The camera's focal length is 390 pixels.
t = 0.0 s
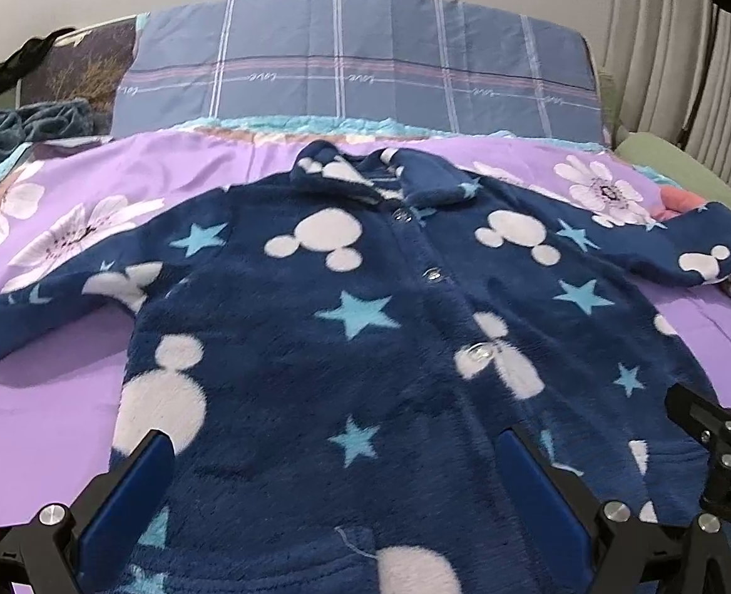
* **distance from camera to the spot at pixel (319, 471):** 17 cm
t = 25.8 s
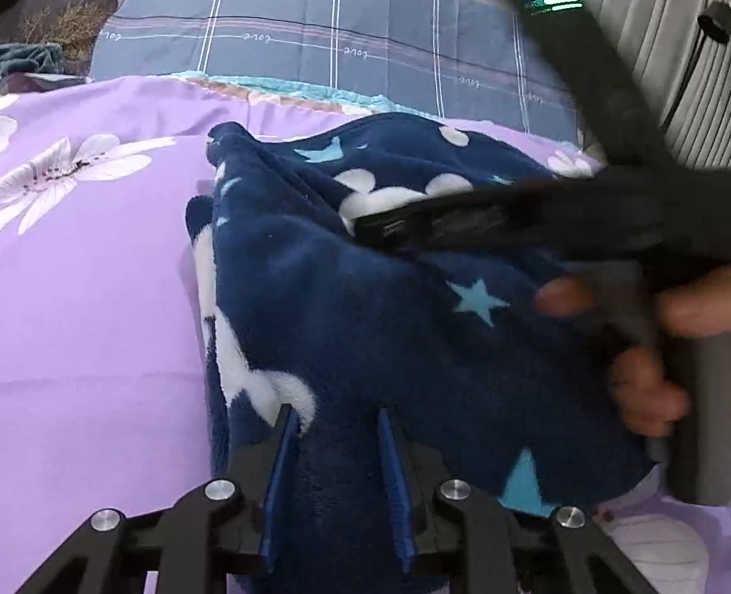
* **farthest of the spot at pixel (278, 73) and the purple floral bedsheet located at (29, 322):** the spot at pixel (278, 73)
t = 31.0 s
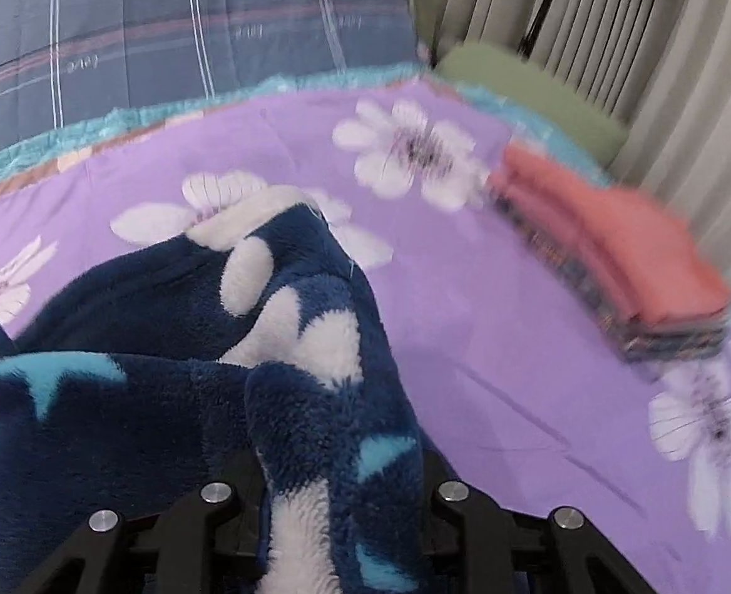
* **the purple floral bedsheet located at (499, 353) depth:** 26 cm
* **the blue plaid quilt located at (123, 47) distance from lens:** 53 cm
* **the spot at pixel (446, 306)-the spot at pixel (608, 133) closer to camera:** the spot at pixel (446, 306)
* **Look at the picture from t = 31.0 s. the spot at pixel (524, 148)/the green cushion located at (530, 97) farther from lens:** the green cushion located at (530, 97)
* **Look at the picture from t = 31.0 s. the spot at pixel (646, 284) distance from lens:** 25 cm
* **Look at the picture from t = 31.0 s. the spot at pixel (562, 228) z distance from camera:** 33 cm
